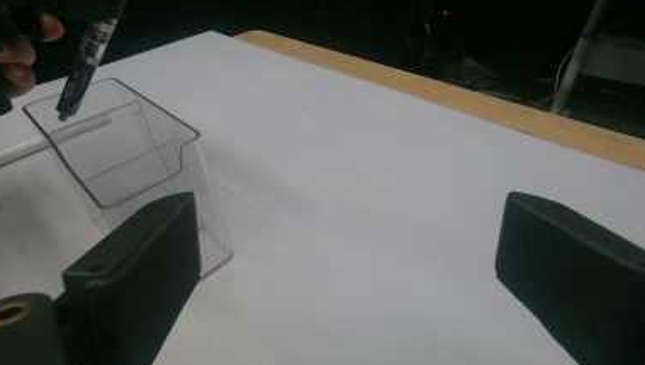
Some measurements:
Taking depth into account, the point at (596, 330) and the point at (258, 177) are 29 centimetres apart.
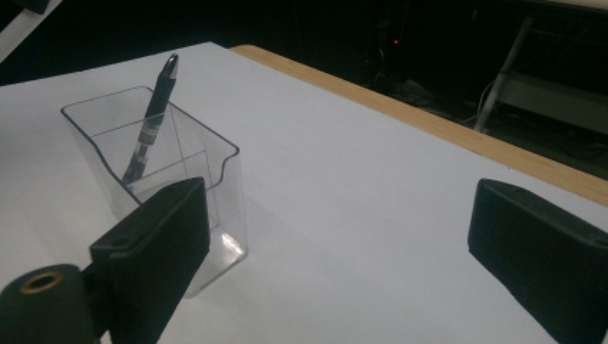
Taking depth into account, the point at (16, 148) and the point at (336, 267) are 37 centimetres apart.
